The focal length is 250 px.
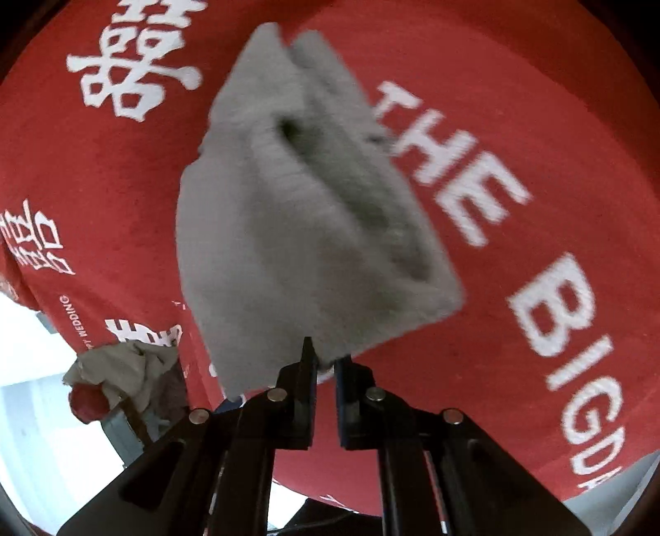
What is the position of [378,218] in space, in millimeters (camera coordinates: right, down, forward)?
(28, -31, 122)

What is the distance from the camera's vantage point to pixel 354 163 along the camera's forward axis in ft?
0.42

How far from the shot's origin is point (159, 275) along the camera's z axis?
45.5 cm

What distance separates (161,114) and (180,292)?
1.455 feet

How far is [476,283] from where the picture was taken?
9.4 cm

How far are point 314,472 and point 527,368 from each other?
0.794 ft

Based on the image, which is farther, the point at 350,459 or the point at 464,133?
the point at 350,459

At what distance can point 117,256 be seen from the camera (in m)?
0.36

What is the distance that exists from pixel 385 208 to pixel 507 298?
0.07m

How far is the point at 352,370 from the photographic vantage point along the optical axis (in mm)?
97

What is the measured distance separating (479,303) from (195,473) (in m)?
0.12

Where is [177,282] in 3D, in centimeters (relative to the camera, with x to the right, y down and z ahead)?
(-32.6, 0.5, 50.4)

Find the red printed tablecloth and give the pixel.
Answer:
(515, 82)

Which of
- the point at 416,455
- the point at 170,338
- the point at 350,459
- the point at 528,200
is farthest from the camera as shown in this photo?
the point at 170,338

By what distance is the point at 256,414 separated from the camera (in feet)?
0.23

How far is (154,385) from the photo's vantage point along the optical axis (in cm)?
75.5

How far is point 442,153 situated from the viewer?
0.10m

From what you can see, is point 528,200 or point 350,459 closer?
point 528,200
